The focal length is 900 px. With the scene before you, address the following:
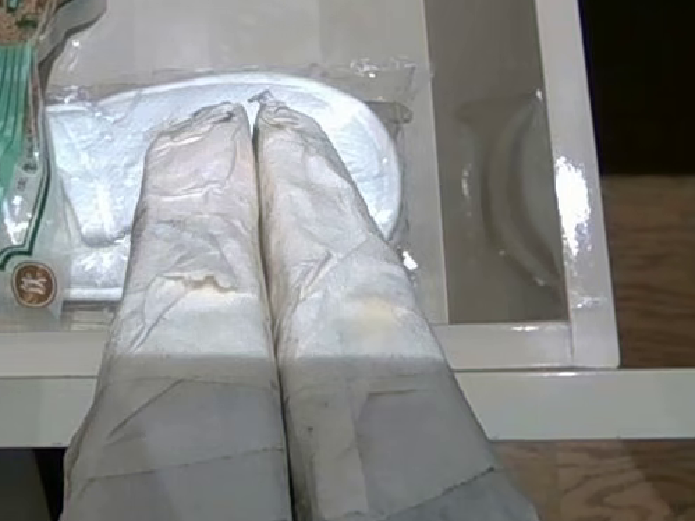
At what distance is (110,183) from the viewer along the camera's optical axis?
400 millimetres

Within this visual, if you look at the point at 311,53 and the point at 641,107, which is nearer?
the point at 311,53

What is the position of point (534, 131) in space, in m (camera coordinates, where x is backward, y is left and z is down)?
(-0.336, -0.065, -0.046)

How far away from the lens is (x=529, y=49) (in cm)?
33.3

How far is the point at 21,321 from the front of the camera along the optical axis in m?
0.38

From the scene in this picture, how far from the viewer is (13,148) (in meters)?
0.38

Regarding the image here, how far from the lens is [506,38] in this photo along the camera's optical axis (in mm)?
358

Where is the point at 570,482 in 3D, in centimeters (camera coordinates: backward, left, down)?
(-84.9, -19.0, 19.4)

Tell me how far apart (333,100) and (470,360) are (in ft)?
0.52

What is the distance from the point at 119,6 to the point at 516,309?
253 mm

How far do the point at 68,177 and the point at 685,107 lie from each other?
0.68 m

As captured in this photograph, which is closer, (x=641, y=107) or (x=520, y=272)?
(x=520, y=272)

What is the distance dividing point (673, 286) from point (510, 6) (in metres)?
0.59

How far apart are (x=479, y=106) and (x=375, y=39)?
0.318ft

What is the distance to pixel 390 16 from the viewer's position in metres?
0.47

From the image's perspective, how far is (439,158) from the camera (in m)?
0.46

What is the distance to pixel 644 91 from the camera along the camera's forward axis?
2.956 ft

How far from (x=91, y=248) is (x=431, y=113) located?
0.19 metres

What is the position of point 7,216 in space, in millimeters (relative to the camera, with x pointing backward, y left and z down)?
(-377, 150, -18)

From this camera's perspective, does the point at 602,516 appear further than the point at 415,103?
Yes

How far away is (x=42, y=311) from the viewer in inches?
14.93
